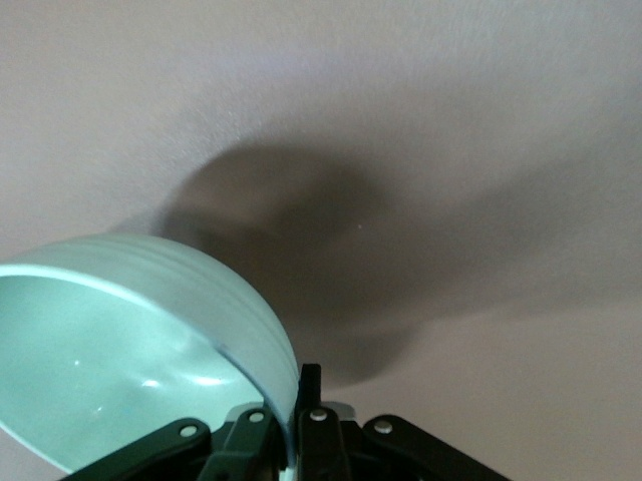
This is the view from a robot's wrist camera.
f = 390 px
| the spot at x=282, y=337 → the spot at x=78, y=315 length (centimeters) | 8.8 |
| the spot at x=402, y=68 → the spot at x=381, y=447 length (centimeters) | 12.1 |
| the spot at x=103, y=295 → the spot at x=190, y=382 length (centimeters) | 5.4 |
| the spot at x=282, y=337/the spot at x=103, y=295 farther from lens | spot at x=103, y=295 |
